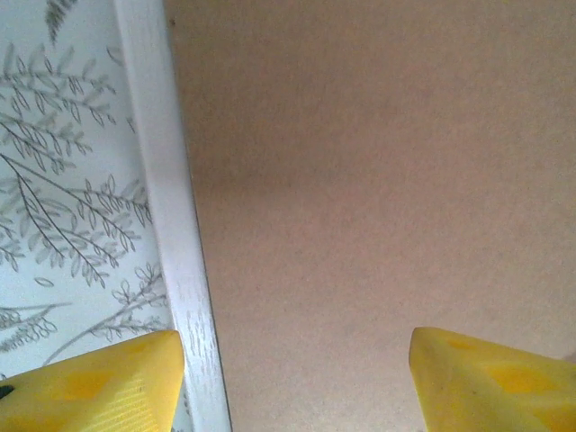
Prompt: Camera-to-pixel x=88, y=168 range?
Response: 12.3 cm

Prompt: Determine whether pixel x=63, y=158 is positioned at a distance of less than 7 cm from the camera.
Response: no

Prompt: Depth of pixel x=498, y=65 from the viewer?
Response: 17.9 cm

Prompt: How far back from the lens is pixel x=128, y=78?
Response: 12.2 cm

Prompt: What's the camera depth reading for pixel x=219, y=188?
Response: 14.3 cm

